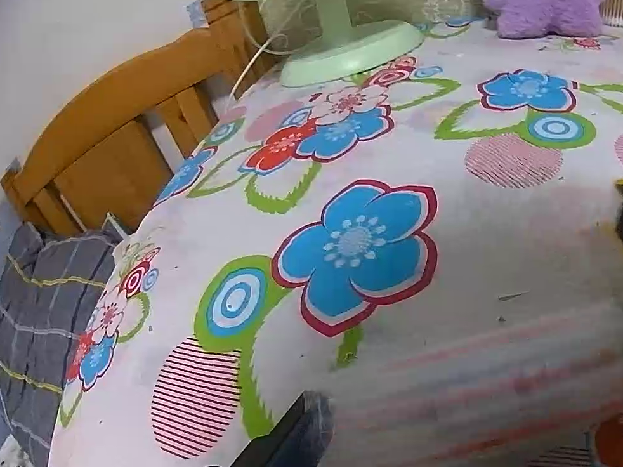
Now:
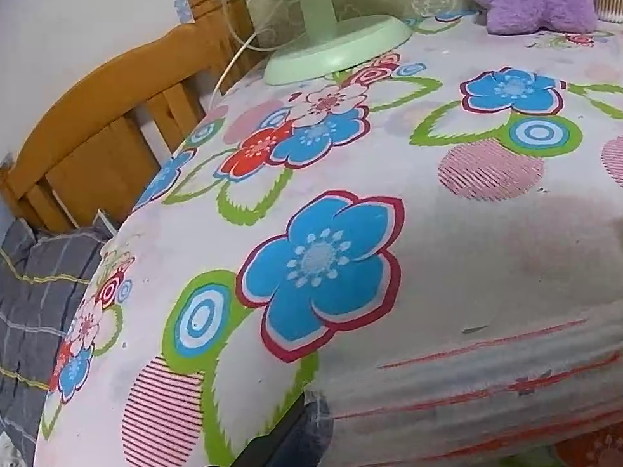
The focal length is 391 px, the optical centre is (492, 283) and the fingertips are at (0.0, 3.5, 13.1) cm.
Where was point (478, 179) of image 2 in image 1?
[503, 168]
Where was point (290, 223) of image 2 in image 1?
[324, 210]
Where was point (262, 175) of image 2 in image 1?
[290, 168]
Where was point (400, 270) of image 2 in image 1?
[436, 249]
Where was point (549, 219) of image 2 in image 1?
[570, 204]
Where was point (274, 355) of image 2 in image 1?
[316, 329]
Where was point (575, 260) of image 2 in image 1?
[596, 242]
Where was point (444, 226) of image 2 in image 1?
[474, 211]
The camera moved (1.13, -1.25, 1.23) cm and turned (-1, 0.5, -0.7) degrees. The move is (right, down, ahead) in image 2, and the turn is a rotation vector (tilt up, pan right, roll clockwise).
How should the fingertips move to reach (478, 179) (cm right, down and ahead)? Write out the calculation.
In image 1: (503, 168)
Lens distortion: small
With the camera's turn undone = (503, 168) rotated by (1, -0.5, 0.7) degrees = (501, 161)
Shift in x = 501 - 478 = 23 px
Pixels from centre = 501 - 492 = 9 px
Depth = (focal length × move right - pixels from centre × move ahead) / shift = (391 × 1.13 - 9 × 1.23) / 23 = (441.83 - 11.07) / 23 = 430.76 / 23 = 18.7 cm
Right of the camera = (x - centre x) × depth / focal length = (478 - 492) × 18.7 / 391 = -0.7 cm
Down from the camera = (y - centre y) × depth / focal length = (179 - 283) × 18.7 / 391 = -5.0 cm
Offset = (right, down, depth) - fingertips = (-0.7, -5.0, 18.7) - (0.0, 3.5, 13.1) = (-0.7, -8.5, 5.6) cm
Between the fingers? no
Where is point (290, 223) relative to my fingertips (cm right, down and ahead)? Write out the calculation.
In image 1: (324, 210)
Lens distortion: too large to triangulate
Depth by eye ≈ 17.8 cm
Right of the camera ≈ -10.2 cm
Down from the camera ≈ -3.1 cm
Offset = (right, down, depth) - fingertips = (-10.2, -3.1, 17.8) - (0.0, 3.5, 13.1) = (-10.2, -6.6, 4.7) cm
Between the fingers? no
